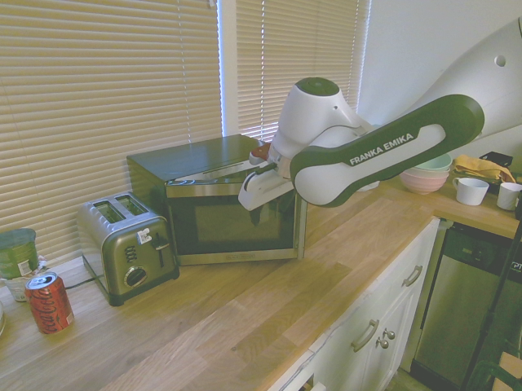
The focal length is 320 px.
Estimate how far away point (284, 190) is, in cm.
67.7
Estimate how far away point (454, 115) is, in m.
0.34
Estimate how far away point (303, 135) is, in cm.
53.4
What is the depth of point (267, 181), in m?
0.60
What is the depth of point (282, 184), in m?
0.65
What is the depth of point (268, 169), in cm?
59.7
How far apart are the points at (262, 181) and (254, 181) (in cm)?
1.4
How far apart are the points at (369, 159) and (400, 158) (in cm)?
3.5
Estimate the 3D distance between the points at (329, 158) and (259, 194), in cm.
20.8
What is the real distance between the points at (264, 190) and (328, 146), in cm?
19.4
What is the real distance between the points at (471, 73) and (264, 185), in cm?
35.5
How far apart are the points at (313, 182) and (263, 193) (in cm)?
18.3
